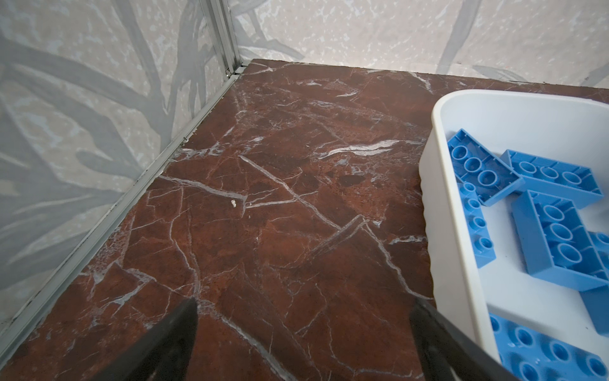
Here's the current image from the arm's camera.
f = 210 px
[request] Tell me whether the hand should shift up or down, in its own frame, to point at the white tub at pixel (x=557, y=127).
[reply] Up
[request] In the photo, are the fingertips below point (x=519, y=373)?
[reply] No
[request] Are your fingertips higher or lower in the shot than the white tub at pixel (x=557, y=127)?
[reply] Lower
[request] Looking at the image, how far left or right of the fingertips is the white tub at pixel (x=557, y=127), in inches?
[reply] Right by 9.2 in
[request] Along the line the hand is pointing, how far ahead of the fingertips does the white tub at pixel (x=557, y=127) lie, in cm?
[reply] 13.3 cm
